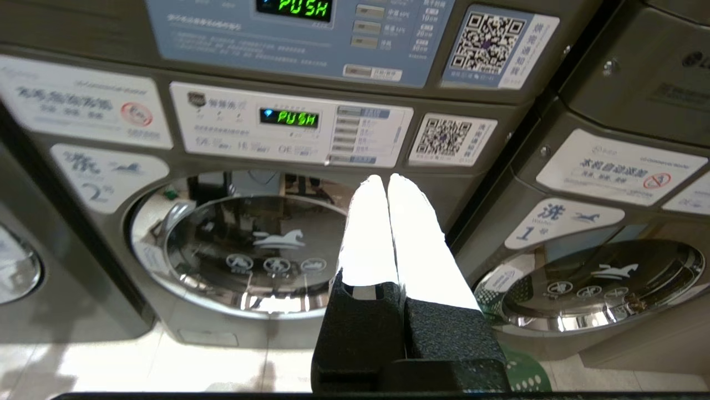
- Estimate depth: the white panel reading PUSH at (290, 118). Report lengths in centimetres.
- 43.6 centimetres
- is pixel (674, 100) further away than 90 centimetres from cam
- no
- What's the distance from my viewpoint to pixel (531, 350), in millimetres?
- 1168 millimetres
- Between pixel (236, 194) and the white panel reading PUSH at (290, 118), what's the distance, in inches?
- 7.4 inches
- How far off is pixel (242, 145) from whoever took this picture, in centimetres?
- 46.5 centimetres
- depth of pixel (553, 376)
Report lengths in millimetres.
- 1291 millimetres
